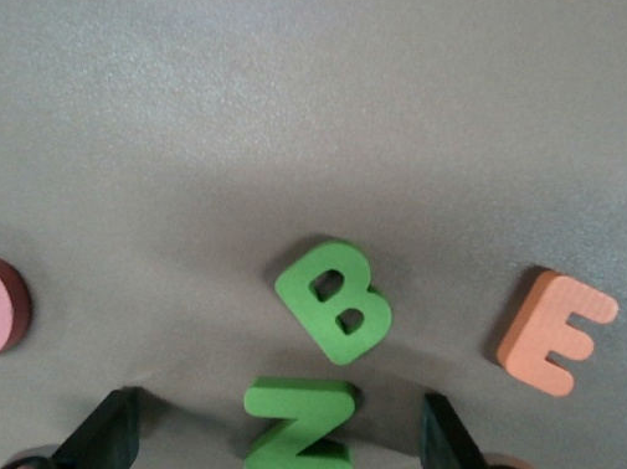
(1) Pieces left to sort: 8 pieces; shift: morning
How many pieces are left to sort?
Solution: There are 8 pieces left to sort.
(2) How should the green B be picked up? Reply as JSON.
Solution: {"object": "green B", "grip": "pinch its outer edges", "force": "gentle", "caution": "avoid bumping the green piece next to it"}
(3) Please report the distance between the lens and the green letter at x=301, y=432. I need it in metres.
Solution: 0.137 m.
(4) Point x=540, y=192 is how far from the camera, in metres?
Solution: 0.132 m.
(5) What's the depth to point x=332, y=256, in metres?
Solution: 0.128 m.
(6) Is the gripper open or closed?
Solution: The gripper is open.
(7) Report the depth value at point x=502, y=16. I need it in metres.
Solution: 0.127 m.
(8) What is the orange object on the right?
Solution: A letter E
